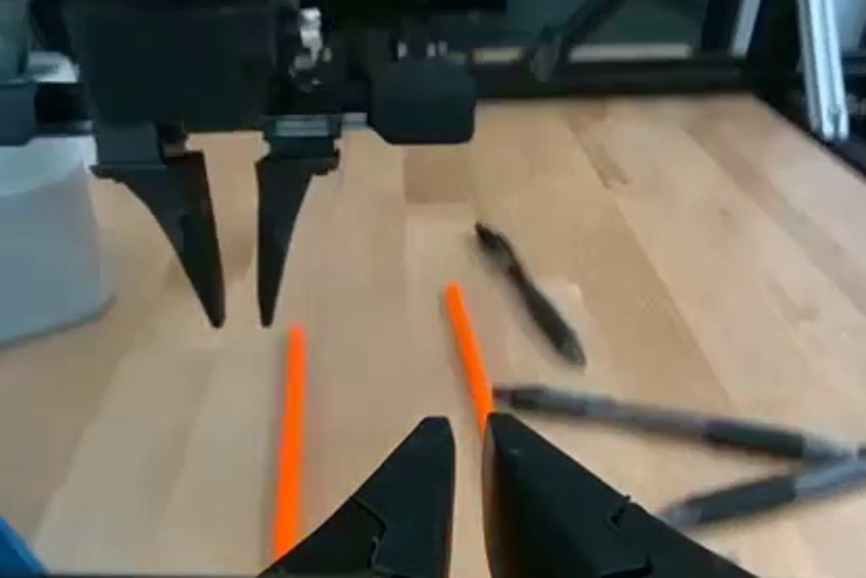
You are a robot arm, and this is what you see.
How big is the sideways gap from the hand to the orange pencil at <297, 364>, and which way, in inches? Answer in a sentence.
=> The off-center distance of the orange pencil at <297, 364> from the gripper centerline is 2.5 in left.
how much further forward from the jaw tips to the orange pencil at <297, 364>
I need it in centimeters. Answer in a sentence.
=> In the gripper's forward direction, the gap from the tips to the orange pencil at <297, 364> measures 20.1 cm.
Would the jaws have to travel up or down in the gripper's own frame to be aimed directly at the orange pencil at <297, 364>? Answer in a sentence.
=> For pointing at the orange pencil at <297, 364>, the required vertical shift in the end effector's frame is down.
